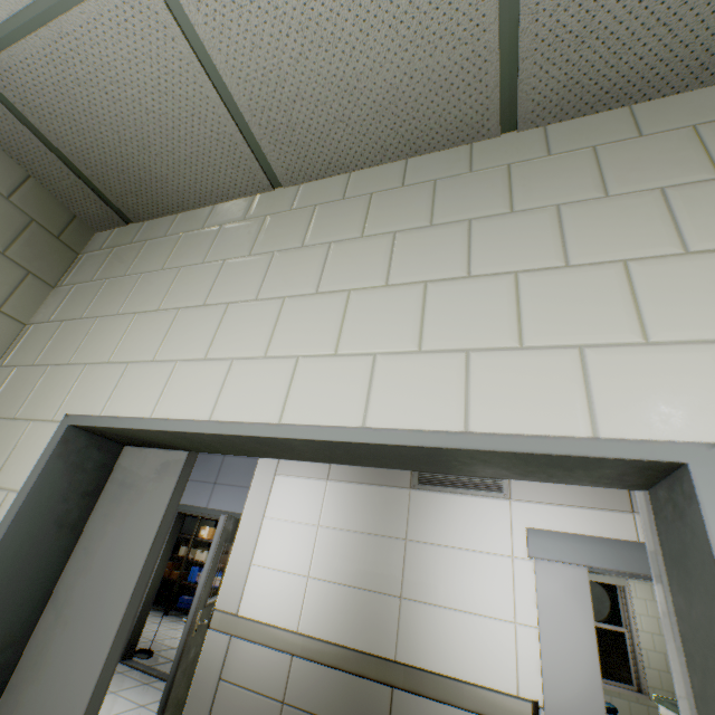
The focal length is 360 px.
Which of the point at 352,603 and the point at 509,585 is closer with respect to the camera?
the point at 509,585

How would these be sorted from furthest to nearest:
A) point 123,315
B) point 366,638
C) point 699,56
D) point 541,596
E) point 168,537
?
1. point 168,537
2. point 366,638
3. point 541,596
4. point 123,315
5. point 699,56

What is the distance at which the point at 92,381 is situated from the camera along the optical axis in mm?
1395

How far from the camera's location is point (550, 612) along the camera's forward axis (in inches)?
116

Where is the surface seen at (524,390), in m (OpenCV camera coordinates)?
(0.38, 0.08, 0.82)

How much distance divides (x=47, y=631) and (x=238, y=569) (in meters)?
3.27

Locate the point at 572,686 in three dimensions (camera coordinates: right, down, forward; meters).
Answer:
(1.62, 2.47, 2.69)

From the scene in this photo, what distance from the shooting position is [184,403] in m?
1.16

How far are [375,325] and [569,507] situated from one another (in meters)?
3.33

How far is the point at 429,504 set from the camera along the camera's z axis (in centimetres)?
375

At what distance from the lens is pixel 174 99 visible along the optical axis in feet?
4.64

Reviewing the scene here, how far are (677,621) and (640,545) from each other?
3.02 metres

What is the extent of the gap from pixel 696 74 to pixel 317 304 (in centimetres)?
136

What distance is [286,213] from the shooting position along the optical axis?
1.56 meters

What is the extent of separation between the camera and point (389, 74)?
1.22 meters

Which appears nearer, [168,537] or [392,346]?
[392,346]

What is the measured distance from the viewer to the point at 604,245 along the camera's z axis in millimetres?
944

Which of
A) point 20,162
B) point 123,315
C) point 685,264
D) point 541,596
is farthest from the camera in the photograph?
point 541,596

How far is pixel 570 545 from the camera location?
10.1 ft

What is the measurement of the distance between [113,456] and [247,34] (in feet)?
5.29

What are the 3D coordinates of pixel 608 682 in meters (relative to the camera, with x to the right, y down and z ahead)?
(4.29, 5.55, 6.12)

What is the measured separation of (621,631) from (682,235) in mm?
8530
